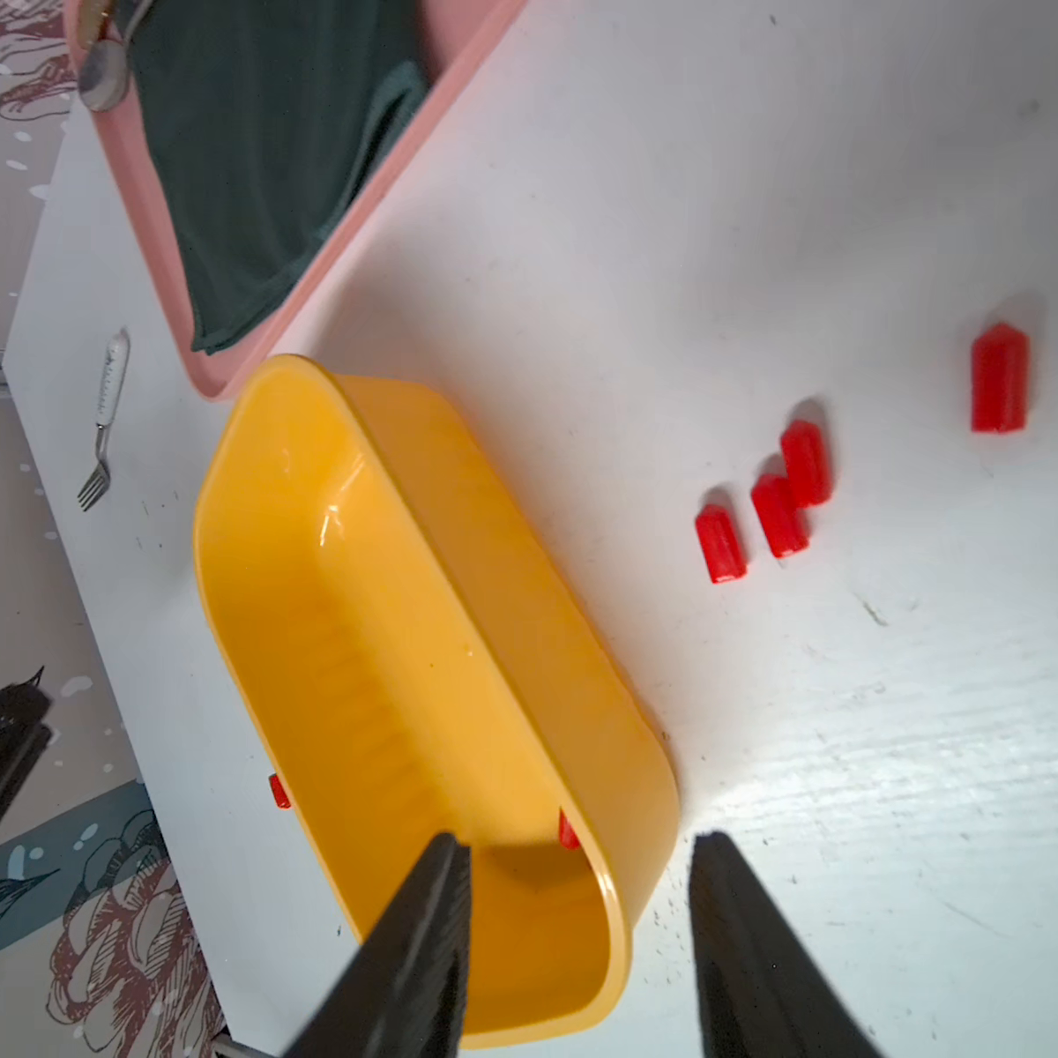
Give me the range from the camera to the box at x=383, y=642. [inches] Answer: 12.2 inches.
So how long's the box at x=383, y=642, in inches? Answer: 9.5 inches.
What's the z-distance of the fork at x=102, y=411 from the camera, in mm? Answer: 486 millimeters.
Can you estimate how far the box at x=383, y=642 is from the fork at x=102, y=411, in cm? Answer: 36.6 centimeters.
